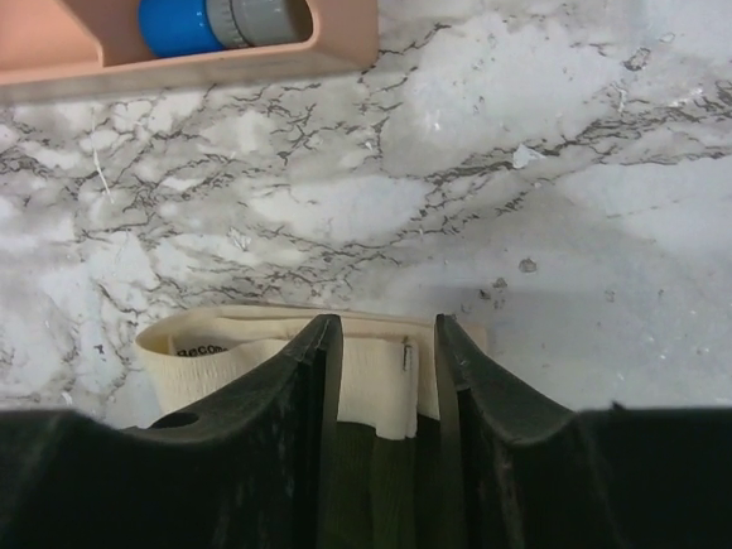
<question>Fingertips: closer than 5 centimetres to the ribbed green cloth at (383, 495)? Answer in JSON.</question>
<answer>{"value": false}</answer>
